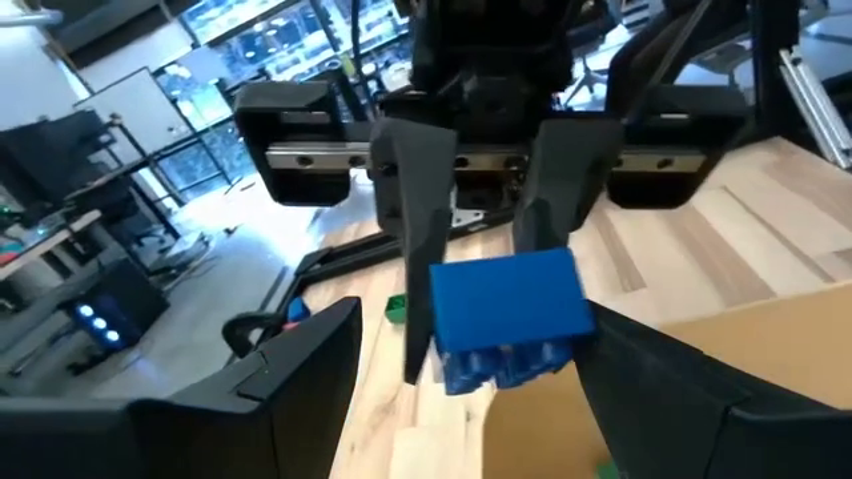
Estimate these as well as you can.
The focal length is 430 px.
How big is the sideways gap from the hand to the green block at column 394, row 310, and which way, in mm? 56 mm to the left or so.
What distance is the green block at column 394, row 310 from the camera at, in mm? Its depth is about 545 mm.
